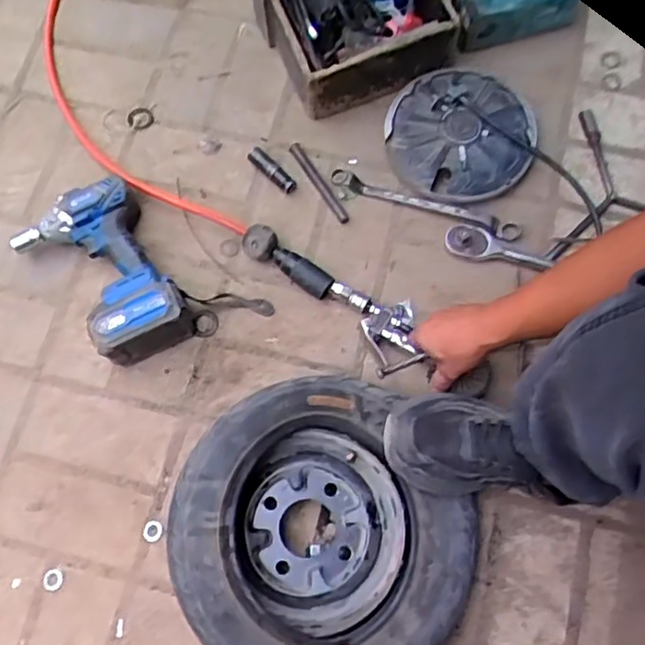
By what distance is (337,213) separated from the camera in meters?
0.87

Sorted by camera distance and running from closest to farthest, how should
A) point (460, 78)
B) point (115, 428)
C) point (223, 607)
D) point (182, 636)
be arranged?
point (223, 607) → point (182, 636) → point (115, 428) → point (460, 78)

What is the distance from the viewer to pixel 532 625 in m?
0.71

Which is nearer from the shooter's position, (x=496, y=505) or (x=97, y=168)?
(x=496, y=505)

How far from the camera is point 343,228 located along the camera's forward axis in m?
0.88

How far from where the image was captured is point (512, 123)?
0.86 m

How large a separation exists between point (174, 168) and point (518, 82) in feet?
1.64

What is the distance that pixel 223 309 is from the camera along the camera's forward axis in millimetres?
838

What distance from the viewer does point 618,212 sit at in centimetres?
84.6

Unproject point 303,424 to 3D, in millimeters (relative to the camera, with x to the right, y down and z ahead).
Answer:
(-21, 113, 709)

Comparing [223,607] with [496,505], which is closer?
[223,607]

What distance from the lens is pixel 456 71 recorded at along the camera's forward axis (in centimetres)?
90.4

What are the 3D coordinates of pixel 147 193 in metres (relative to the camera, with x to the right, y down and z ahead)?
(-0.244, -0.180, 0.893)

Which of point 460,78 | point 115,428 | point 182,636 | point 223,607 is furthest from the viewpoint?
point 460,78

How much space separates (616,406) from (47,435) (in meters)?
0.69

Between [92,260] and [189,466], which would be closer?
[189,466]

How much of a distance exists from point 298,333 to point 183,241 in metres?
0.21

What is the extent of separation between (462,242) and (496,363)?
169 mm

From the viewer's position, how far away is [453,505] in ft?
2.31

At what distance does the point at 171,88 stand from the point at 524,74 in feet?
1.73

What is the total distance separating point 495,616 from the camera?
71.3 centimetres

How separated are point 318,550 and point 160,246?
1.489 ft

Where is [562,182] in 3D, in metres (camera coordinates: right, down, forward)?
(0.319, -0.186, 0.848)
